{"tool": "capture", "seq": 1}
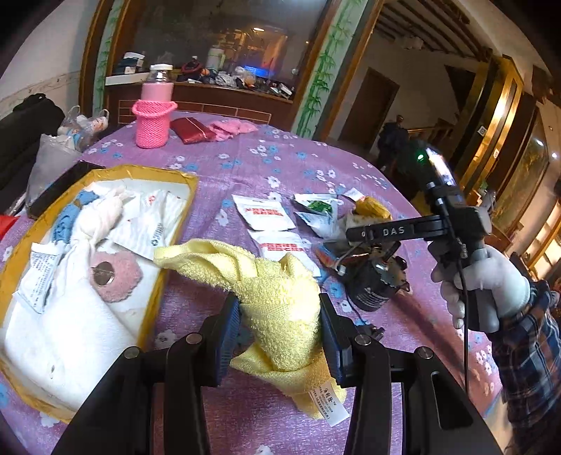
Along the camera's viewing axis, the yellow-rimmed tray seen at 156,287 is 13.5 cm out.
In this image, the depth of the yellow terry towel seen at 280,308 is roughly 10.3 cm.
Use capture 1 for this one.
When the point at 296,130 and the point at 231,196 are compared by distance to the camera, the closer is the point at 231,196.
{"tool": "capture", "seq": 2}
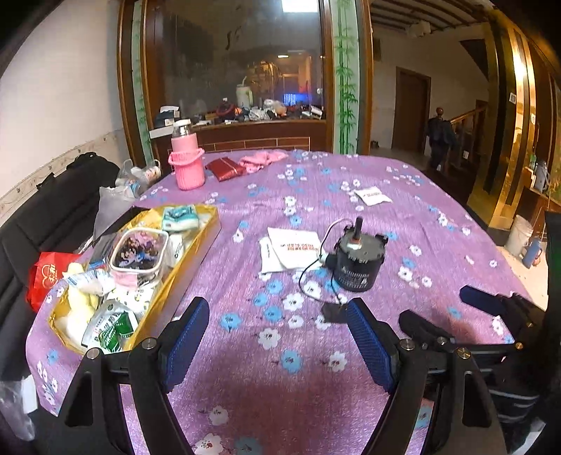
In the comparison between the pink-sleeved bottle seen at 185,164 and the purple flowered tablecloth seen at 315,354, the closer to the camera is the purple flowered tablecloth.
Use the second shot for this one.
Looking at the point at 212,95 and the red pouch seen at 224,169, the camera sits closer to the red pouch seen at 224,169.
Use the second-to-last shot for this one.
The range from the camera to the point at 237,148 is 47.3 cm.
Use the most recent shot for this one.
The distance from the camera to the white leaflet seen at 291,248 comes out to 29.0 cm.
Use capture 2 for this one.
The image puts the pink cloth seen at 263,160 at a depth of 61.8 cm.
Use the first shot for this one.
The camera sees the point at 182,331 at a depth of 15.7 cm.
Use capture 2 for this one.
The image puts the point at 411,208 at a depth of 41.2 cm.
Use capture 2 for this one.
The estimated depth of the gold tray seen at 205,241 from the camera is 30.5 cm.
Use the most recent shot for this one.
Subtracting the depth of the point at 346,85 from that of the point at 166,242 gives -82.6 cm.
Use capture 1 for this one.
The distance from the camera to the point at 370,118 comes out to 392.6 cm.
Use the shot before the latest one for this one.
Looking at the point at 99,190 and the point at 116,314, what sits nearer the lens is the point at 116,314.
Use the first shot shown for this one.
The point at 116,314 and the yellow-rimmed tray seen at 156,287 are 6.2 cm apart.
